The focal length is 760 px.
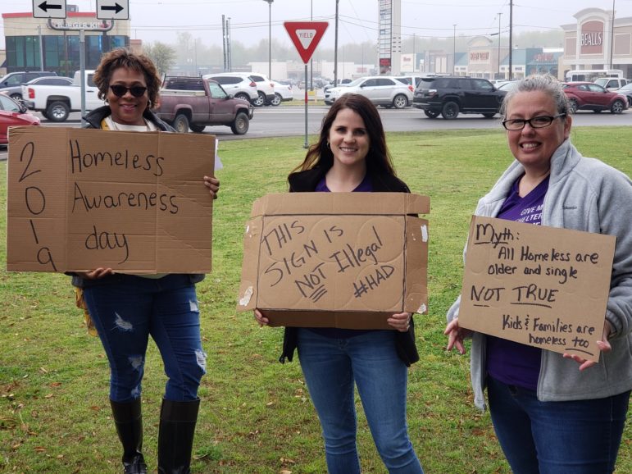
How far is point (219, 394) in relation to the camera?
451 centimetres

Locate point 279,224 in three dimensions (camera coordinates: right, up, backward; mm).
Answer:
(-127, 45, -2676)

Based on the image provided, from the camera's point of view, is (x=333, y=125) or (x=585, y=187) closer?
(x=585, y=187)

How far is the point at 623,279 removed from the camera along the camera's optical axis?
2.22m

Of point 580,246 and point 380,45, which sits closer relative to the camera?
point 580,246

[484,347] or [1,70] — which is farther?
[1,70]

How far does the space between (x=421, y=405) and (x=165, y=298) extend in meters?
1.81

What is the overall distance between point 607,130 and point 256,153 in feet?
29.9

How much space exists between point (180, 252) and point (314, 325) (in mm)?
681

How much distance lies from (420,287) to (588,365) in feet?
2.07

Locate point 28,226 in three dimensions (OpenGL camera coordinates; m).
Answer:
(-1.13, 0.04, -2.98)

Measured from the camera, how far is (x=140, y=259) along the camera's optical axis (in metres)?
2.99

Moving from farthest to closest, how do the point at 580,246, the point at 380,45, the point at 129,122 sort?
the point at 380,45, the point at 129,122, the point at 580,246

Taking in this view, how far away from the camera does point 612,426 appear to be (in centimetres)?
225

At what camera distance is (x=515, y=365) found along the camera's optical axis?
2.38 metres

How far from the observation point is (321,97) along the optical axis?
55250 mm

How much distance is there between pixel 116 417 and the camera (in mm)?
3402

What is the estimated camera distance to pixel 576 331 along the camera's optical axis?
220 centimetres

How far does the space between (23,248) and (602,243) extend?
6.96 feet

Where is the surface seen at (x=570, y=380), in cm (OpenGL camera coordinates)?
(75, -42, -222)

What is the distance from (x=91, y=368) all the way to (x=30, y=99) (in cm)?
2182

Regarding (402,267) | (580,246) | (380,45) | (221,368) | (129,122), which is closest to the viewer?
(580,246)

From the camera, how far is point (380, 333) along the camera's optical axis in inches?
107
